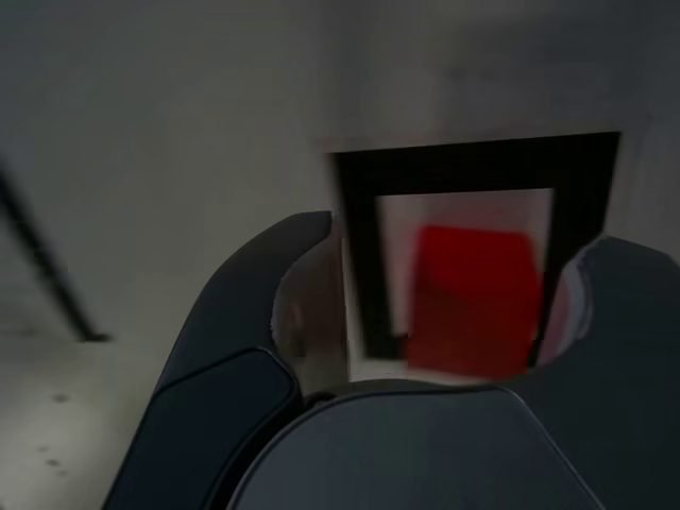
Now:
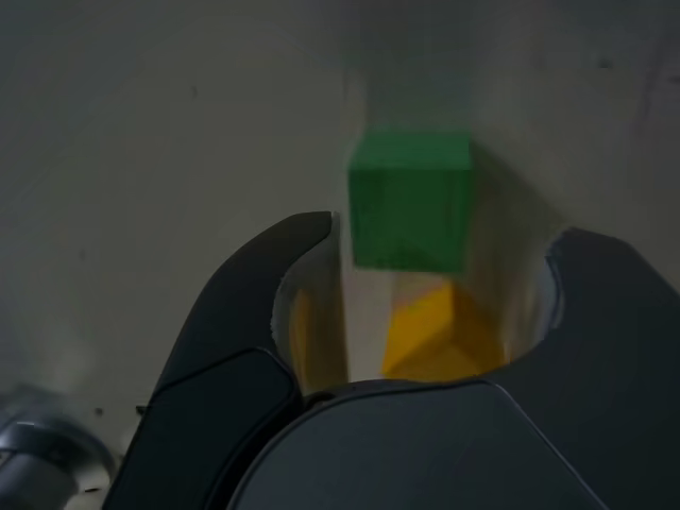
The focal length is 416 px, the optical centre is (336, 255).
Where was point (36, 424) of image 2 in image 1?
out of view
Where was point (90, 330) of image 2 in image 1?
out of view
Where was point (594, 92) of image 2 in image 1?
out of view
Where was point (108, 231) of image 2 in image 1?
out of view
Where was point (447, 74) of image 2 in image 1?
out of view
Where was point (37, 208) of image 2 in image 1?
out of view
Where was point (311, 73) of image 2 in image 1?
out of view
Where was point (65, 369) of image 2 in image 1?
out of view
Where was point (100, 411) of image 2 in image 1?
out of view
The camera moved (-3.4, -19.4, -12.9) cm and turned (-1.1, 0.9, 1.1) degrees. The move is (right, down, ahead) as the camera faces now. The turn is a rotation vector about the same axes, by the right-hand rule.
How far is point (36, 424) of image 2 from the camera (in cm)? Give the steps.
Same point in image 1: out of view, so can't triangulate
Estimated depth ≈ 36.0 cm
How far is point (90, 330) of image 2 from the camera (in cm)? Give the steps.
Same point in image 1: out of view, so can't triangulate
Estimated depth ≈ 27.9 cm
